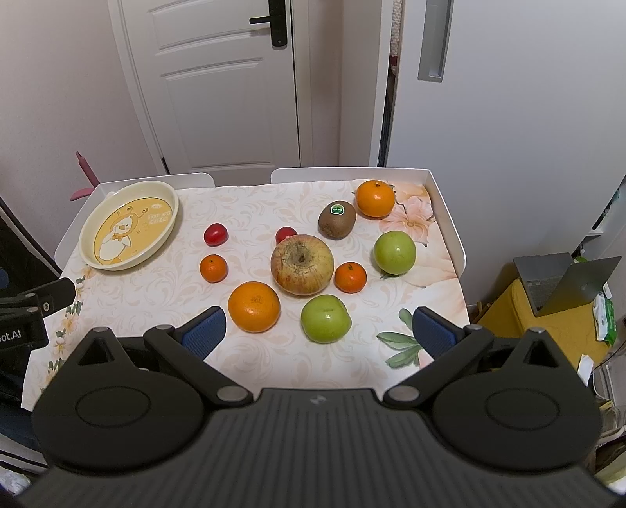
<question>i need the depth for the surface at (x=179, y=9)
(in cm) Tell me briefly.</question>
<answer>It's 83.4 centimeters away.</answer>
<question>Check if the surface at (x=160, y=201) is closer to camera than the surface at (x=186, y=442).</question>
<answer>nope</answer>
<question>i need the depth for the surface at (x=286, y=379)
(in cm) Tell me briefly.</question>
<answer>It's roughly 28.8 centimeters from the lens.</answer>
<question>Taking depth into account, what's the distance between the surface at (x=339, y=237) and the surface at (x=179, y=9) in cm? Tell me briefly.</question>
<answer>About 122.2 centimeters.</answer>
